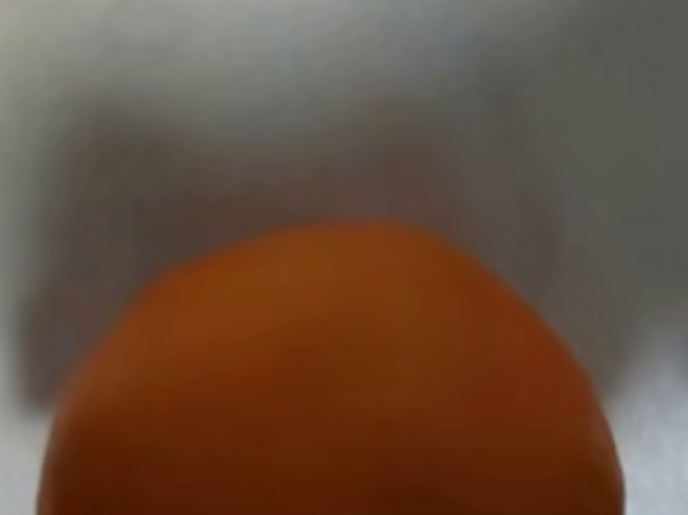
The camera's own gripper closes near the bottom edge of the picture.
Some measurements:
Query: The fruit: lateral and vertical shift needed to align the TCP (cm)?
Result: 0.1 centimetres to the right and 2.1 centimetres up.
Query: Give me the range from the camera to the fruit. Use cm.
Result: 10.0 centimetres.
